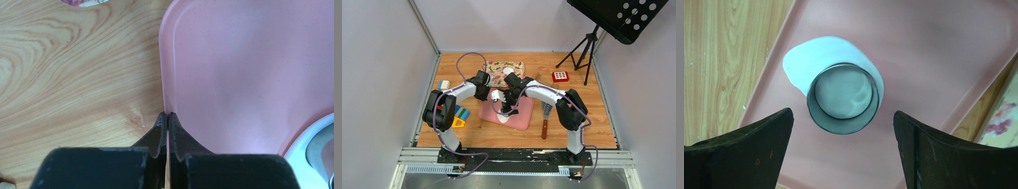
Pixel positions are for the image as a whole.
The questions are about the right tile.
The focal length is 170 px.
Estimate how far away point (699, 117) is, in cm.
20.2
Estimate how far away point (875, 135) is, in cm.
21.1
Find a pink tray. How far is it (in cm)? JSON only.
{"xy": [940, 59], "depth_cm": 18.6}
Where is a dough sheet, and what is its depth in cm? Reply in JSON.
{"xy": [814, 51], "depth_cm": 18.1}
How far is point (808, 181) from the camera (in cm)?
22.9
